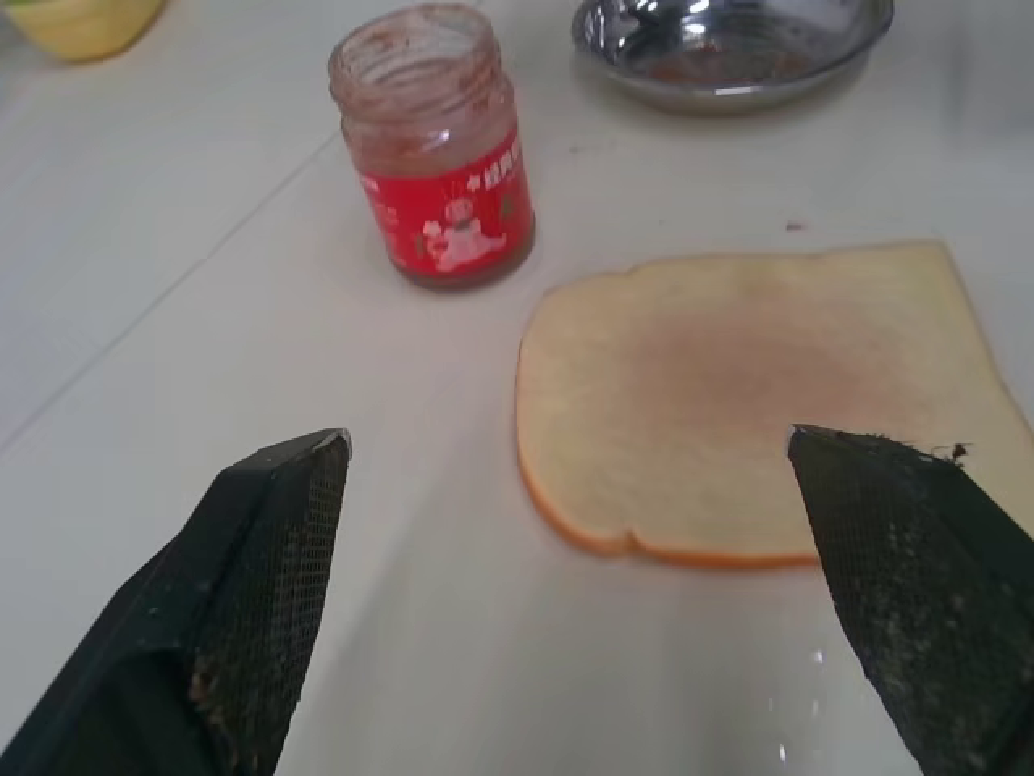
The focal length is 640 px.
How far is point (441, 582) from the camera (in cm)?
17.2
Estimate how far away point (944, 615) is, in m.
0.067
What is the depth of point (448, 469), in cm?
19.4
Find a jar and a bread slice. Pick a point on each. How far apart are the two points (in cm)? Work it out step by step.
Jar: at (422, 89), depth ≈ 18.3 cm
Bread slice: at (669, 372), depth ≈ 18.9 cm
Offset in the image plane ≈ 10.9 cm
Depth offset = 18.9 - 18.3 = 0.6 cm
Distance = √(offset in the image plane² + depth offset²) = √(10.9² + 0.6²) = 10.9 cm
